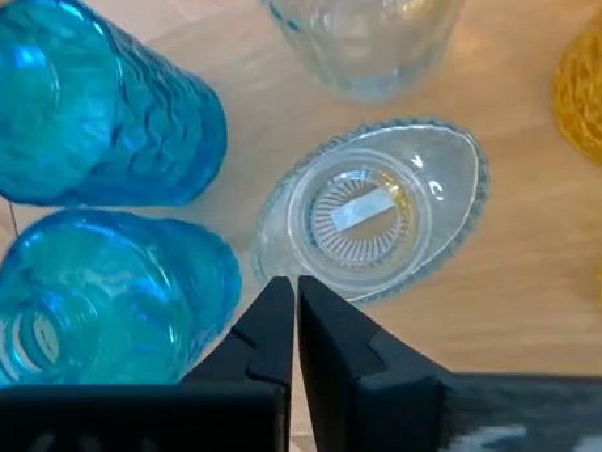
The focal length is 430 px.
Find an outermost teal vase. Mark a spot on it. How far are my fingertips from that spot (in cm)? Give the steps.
Where the fingertips would meet: at (294, 294), depth ~ 10.9 cm
Outermost teal vase: at (85, 123), depth ~ 11.4 cm
Forward = object depth - fingertip depth = 11.4 - 10.9 = 0.5 cm
Right of the fingertips ~ -5.6 cm
Down from the fingertips ~ -4.5 cm
Total distance = sqrt(forward**2 + right**2 + down**2) = sqrt(0.5**2 + (-5.6)**2 + (-4.5)**2) = 7.2 cm
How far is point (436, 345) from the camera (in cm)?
17.2
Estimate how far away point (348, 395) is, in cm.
6.3
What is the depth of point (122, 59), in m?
0.118
